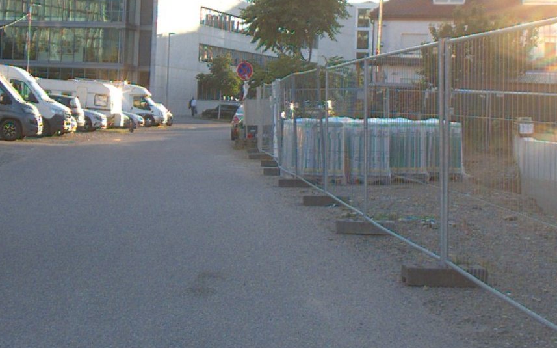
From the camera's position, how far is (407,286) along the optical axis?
8861mm

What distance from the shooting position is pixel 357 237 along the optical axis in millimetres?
12029

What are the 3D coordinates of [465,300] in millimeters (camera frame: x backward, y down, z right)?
(-8348, 928, 1438)

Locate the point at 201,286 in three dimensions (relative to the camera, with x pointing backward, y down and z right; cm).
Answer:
(-855, 86, -62)

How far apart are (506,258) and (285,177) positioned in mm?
11609

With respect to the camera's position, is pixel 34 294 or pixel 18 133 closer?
pixel 34 294

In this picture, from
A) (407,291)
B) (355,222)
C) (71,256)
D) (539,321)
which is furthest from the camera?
(355,222)

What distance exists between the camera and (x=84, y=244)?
1064 centimetres

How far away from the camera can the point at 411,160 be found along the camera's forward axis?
21207mm

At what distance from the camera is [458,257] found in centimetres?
1033

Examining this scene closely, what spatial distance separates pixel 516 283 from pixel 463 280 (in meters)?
0.53

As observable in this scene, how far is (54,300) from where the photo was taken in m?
7.86

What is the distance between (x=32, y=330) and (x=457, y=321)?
2.95m

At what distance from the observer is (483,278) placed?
28.5 ft

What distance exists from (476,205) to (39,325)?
34.8ft

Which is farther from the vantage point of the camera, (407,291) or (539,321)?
(407,291)

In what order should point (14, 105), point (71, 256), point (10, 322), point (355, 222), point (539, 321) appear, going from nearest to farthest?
1. point (10, 322)
2. point (539, 321)
3. point (71, 256)
4. point (355, 222)
5. point (14, 105)

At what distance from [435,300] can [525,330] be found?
102cm

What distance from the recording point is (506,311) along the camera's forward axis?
7.99m

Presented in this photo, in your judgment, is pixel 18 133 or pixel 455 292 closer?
pixel 455 292

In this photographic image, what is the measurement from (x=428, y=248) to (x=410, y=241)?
438 millimetres

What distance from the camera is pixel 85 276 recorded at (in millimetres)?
8781

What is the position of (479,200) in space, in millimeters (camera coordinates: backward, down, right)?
(-17289, 396, 3231)
